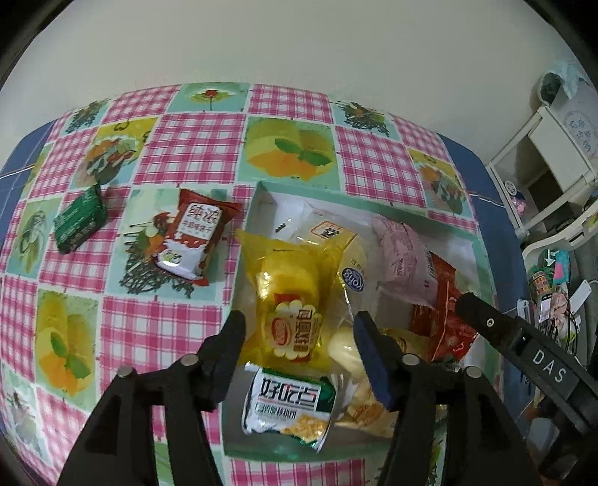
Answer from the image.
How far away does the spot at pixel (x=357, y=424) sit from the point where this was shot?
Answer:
13.8 centimeters
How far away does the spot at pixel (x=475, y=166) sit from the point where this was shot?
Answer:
38.0 centimeters
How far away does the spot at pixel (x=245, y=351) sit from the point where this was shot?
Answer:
15.0 centimeters
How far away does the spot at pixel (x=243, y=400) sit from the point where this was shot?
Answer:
14.9 centimeters
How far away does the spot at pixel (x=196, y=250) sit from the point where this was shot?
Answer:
16.9 centimeters
